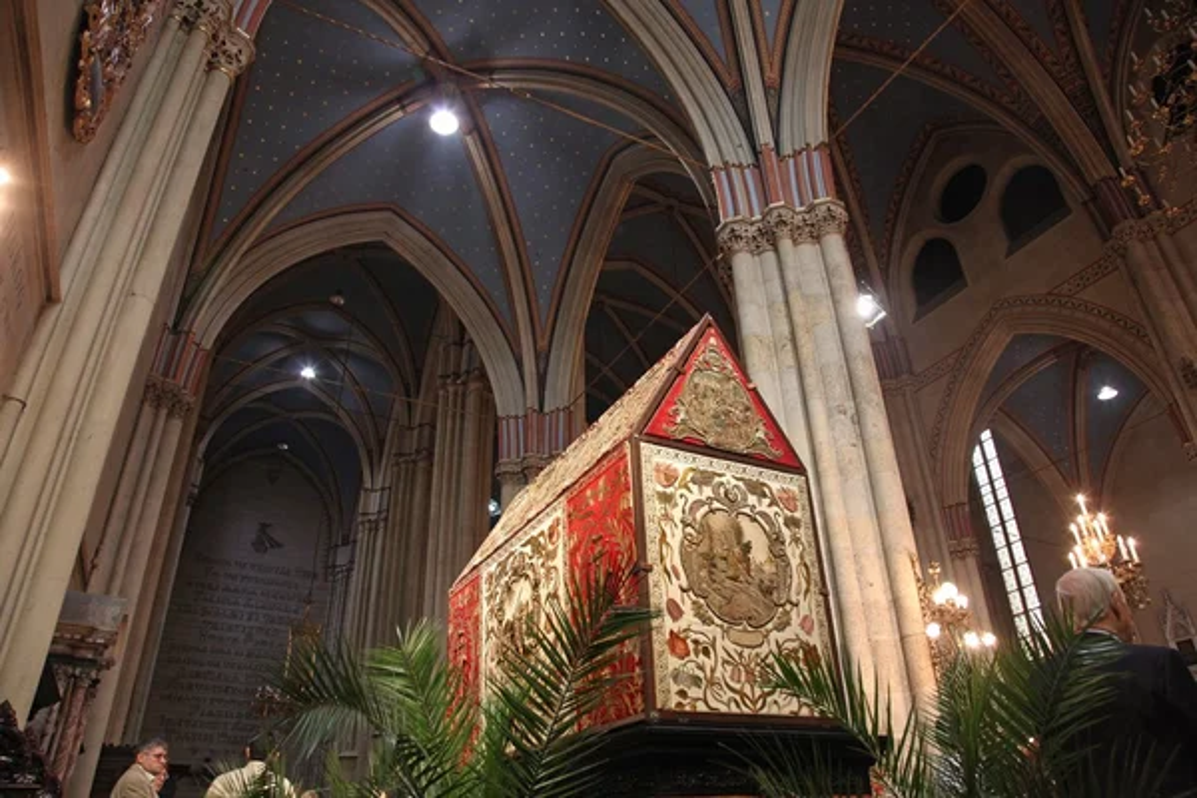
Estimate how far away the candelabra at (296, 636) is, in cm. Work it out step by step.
Edges: (315, 605), (259, 717)
Real size ≈ 38.3 cm
Size in pixels = √((315 − 259)² + (717 − 605)²) = 125 px
Focal length ≈ 800 px
Distance = focal length × real size / size in pixels = 800 × 38.3 / 125 = 245.1 cm
